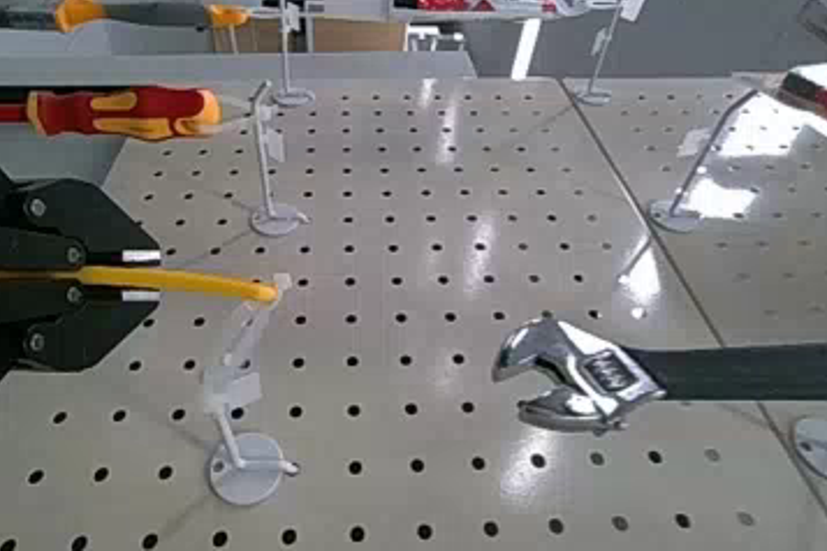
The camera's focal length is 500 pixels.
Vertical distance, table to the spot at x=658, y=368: 0.088 m
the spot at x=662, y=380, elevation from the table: 0.088 m
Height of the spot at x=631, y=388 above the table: 0.088 m
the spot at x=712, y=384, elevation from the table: 0.088 m
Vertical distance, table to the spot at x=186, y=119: 0.086 m
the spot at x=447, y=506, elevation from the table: 0.000 m
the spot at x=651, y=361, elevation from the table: 0.088 m
